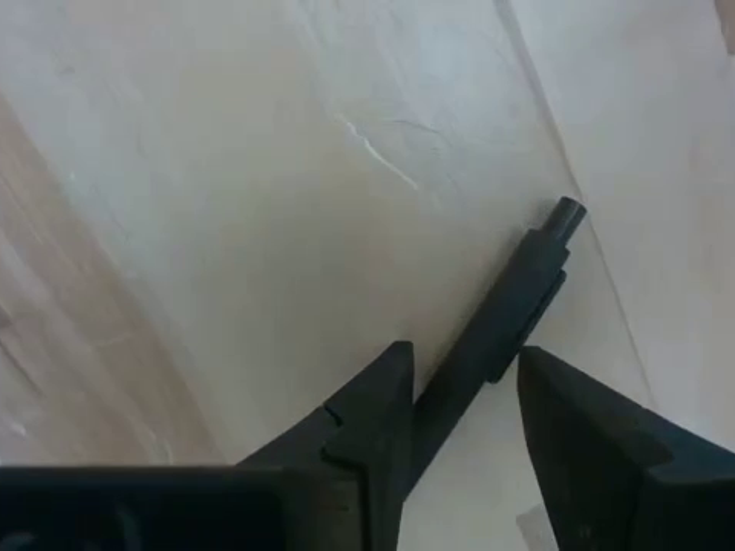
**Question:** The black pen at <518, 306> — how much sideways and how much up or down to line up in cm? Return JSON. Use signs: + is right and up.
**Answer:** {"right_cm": 0.9, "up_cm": 1.7}

